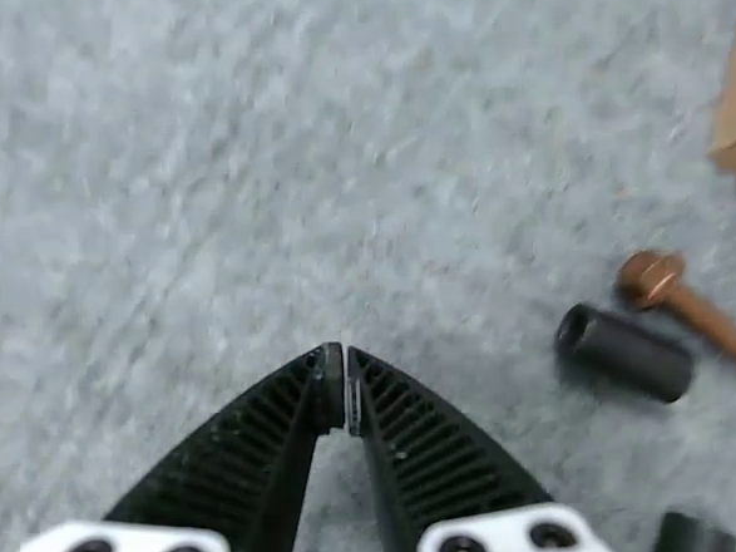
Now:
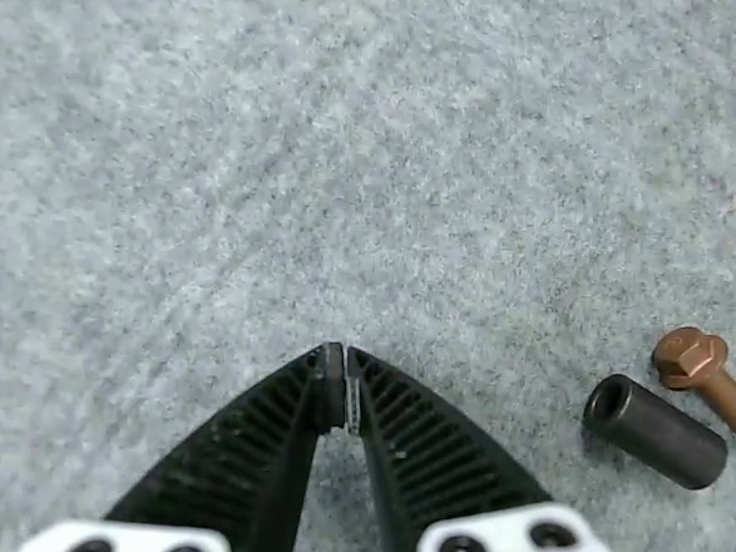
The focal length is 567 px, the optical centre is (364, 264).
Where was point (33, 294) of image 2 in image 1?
[7, 297]
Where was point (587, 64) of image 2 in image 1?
[518, 10]
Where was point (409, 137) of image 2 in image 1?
[350, 103]
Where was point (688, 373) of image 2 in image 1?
[649, 294]
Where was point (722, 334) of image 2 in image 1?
[684, 253]
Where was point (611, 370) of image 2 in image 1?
[576, 300]
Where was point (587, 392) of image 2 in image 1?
[555, 324]
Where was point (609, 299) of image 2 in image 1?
[568, 232]
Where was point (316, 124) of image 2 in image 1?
[258, 104]
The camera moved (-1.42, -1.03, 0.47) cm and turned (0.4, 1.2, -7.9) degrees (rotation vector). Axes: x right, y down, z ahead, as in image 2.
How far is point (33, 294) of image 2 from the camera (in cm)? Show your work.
Match in image 1: (7, 297)
Lens distortion: small
Without the rotation = (7, 297) rotated by (-0.4, -1.2, 7.9) degrees = (-11, 251)
Parallax in x = -11 - 33 = -44 px
Pixels from centre = -11 - 364 = -375 px
Depth = (focal length * move right - pixels from centre * move ahead) / parallax = (567 * (-1.42) - (-375) * 0.47) / (-44) = (-805.14 - (-176.25)) / (-44) = -628.89 / (-44) = 14.3 cm
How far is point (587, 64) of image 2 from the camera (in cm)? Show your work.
Match in image 1: (518, 10)
Lens distortion: small
Without the rotation = (518, 10) rotated by (-0.4, -1.2, 7.9) degrees = (538, 39)
Parallax in x = 538 - 587 = -49 px
Pixels from centre = 538 - 364 = 174 px
Depth = (focal length * move right - pixels from centre * move ahead) / parallax = (567 * (-1.42) - 174 * 0.47) / (-49) = (-805.14 - 81.78) / (-49) = -886.92 / (-49) = 18.1 cm
